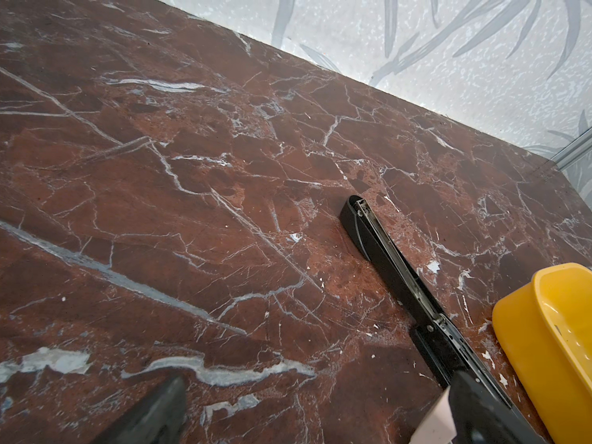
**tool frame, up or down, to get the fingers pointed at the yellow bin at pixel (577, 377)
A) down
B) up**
A) down

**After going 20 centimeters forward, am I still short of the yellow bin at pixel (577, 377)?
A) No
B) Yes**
A) No

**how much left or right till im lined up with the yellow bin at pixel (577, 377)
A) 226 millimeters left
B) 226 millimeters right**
B) 226 millimeters right

